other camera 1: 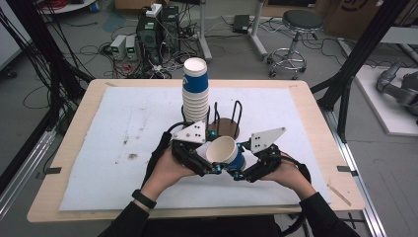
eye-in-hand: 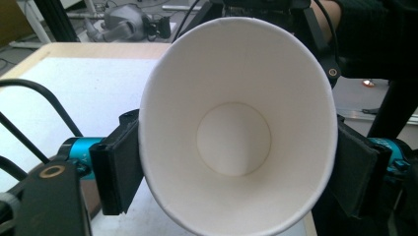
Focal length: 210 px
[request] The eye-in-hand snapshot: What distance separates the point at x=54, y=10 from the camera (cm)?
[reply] ~101.4 centimeters.
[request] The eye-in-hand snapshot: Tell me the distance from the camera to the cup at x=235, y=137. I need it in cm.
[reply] ~11.7 centimeters.
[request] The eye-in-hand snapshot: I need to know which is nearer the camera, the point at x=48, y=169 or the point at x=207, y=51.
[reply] The point at x=48, y=169.
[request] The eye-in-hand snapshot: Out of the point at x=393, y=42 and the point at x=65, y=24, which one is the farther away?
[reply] The point at x=65, y=24.
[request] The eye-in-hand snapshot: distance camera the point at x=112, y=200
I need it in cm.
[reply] ~7.1 centimeters.
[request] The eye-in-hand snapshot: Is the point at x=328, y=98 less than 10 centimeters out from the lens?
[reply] Yes.
